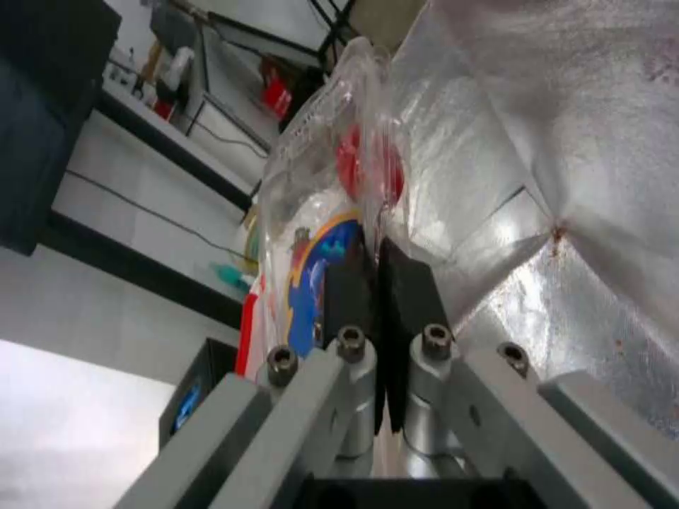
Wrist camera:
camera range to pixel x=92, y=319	0.718 m
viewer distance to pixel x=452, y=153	0.296 m
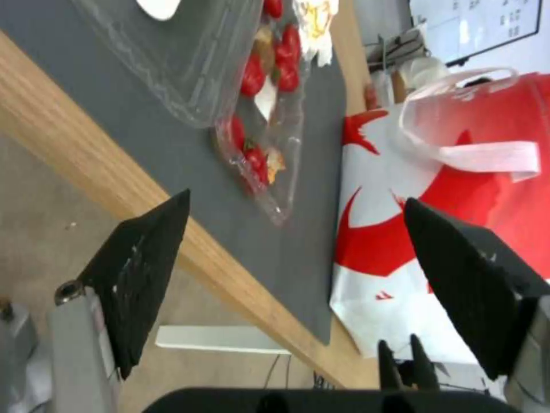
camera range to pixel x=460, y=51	3.347 m
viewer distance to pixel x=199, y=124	0.193 m
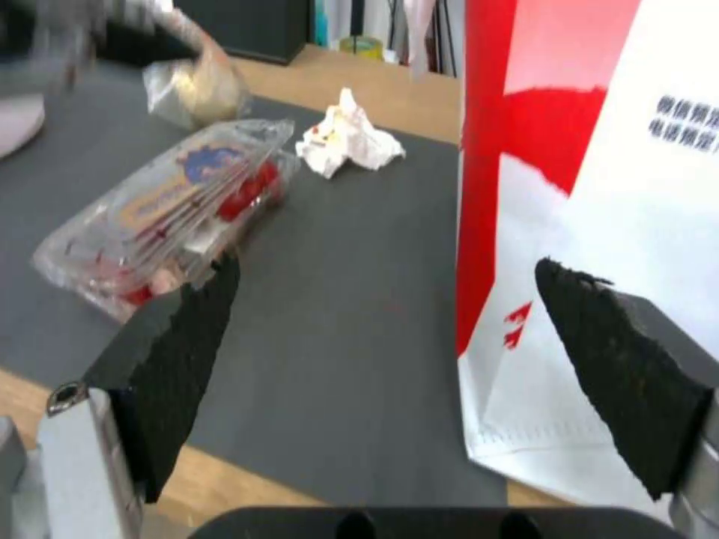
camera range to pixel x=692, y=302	0.141 m
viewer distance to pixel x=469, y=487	0.215 m
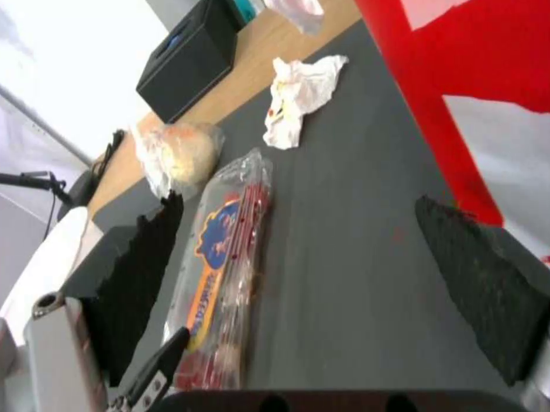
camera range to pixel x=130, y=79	0.804 m
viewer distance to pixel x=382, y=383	0.193 m
